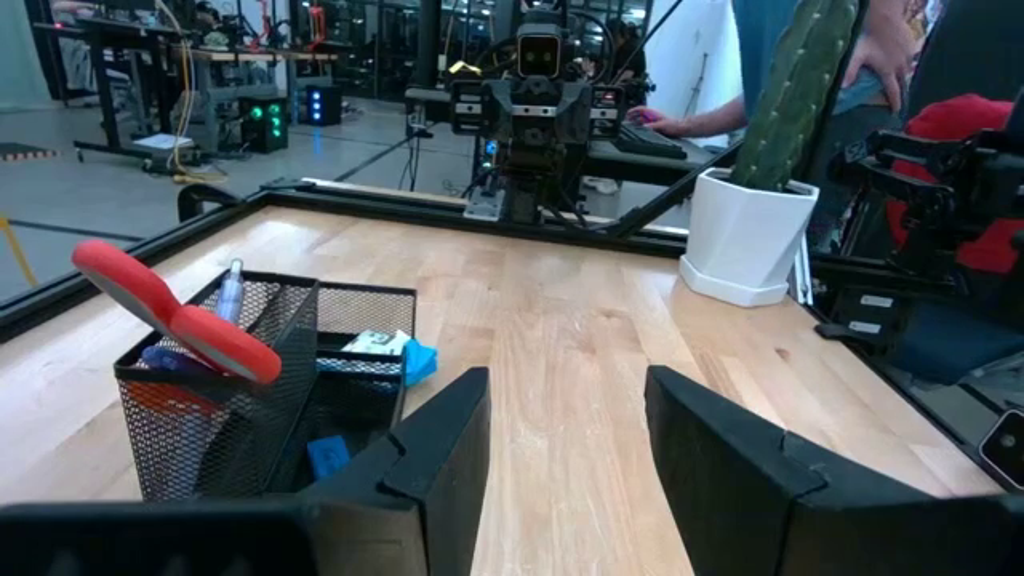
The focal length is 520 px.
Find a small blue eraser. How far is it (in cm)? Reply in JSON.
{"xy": [328, 450], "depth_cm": 29.9}
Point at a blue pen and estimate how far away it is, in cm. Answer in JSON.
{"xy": [232, 288], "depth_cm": 25.7}
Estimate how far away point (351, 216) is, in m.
0.73
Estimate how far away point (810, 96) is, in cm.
54.5
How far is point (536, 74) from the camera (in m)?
0.55
